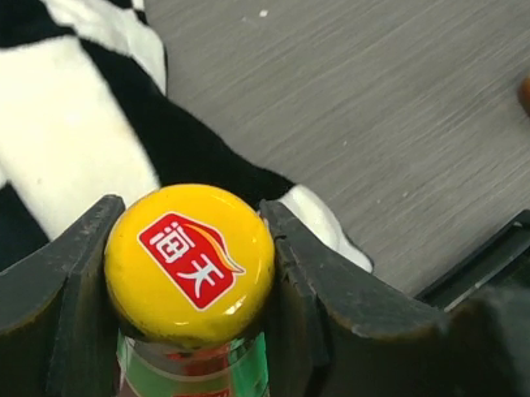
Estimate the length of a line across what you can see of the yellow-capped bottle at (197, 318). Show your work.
True size ≈ 2.5 cm
Edge pixels: (121, 318), (257, 318)
Size in the image = 257 − 121 = 136 px
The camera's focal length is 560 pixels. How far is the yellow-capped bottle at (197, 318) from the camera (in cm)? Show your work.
Distance from the camera = focal length × true size ÷ size in the image = 560 × 2.5 ÷ 136 = 10.3 cm
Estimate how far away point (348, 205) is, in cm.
44.6
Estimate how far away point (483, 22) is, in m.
0.519
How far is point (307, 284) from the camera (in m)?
0.088
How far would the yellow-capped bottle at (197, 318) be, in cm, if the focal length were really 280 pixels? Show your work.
Distance from the camera = focal length × true size ÷ size in the image = 280 × 2.5 ÷ 136 = 5.1 cm
